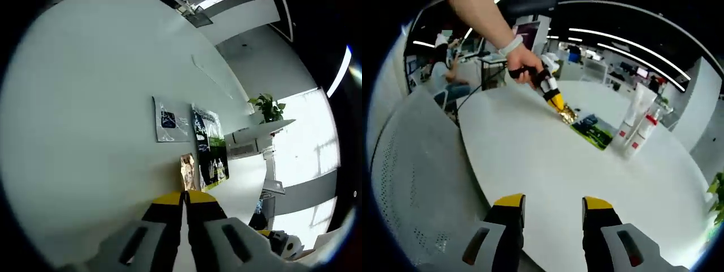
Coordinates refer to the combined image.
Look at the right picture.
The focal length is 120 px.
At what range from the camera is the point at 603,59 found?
149.09 inches

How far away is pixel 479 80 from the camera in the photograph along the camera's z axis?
131.2 cm

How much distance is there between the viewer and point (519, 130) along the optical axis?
282 millimetres

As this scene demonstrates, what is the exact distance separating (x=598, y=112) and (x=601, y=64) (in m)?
1.568

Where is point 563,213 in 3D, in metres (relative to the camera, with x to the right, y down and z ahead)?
(0.021, 0.111, 0.161)

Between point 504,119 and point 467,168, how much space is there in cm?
16.3

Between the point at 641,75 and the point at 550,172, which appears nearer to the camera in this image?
the point at 550,172

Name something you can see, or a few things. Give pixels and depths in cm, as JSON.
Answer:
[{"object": "table", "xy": [531, 164], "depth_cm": 21.7}, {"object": "gold sachet", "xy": [566, 115], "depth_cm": 34.0}, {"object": "green sachet", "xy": [592, 130], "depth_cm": 33.0}]

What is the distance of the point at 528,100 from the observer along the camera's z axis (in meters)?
0.405

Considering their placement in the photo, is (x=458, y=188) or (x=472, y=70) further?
(x=472, y=70)

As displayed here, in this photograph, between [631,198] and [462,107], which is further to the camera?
[462,107]

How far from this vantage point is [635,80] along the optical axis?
3.075 metres

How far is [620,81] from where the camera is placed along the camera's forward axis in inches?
82.05

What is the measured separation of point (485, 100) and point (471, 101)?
0.191ft

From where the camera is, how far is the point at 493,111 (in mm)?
324

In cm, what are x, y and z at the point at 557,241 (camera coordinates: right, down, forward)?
(1.0, 14.0, 12.6)

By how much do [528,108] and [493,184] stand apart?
0.260 metres

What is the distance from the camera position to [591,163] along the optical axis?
245 millimetres
